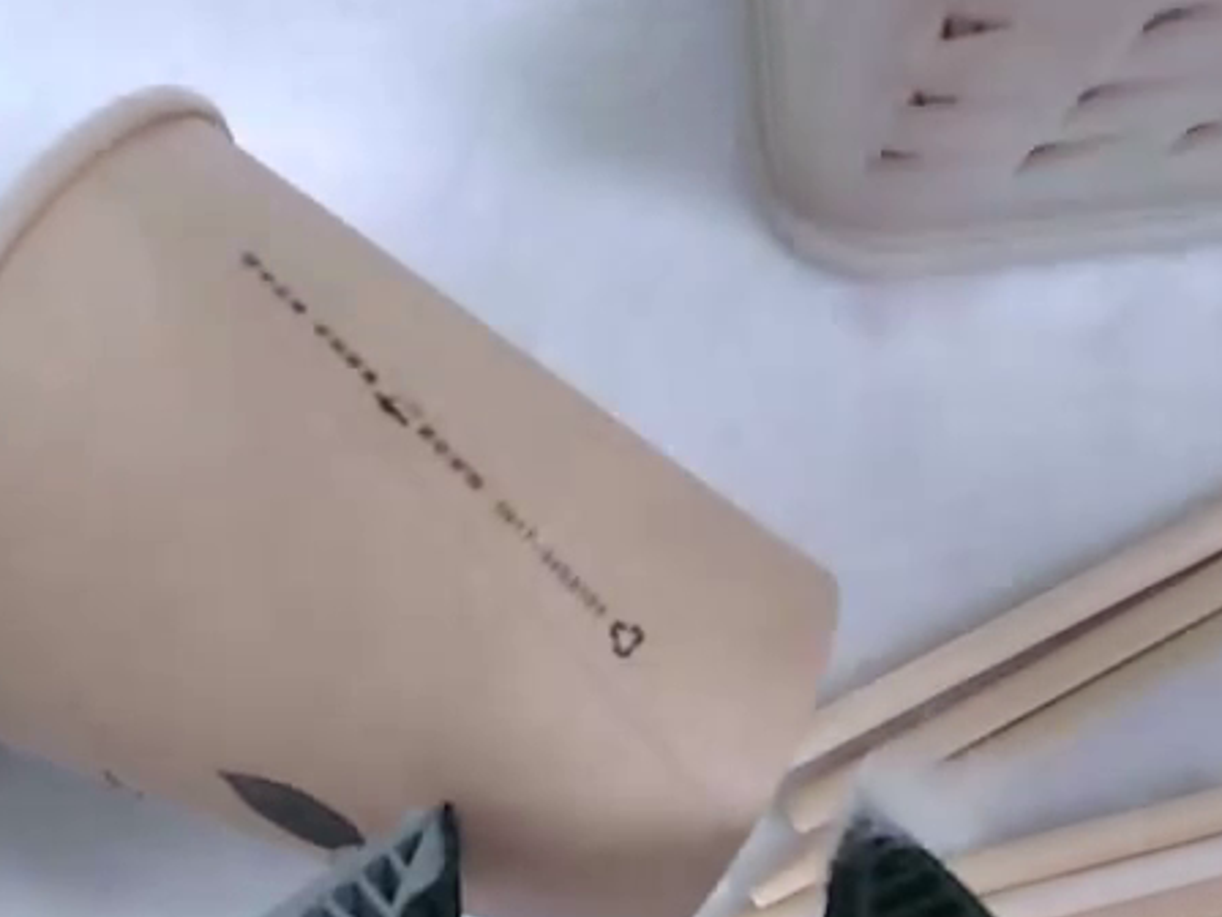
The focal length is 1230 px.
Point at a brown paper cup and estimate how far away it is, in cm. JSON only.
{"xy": [214, 519], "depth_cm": 11.1}
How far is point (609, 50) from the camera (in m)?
0.170
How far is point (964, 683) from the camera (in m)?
0.166
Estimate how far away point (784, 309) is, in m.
0.168
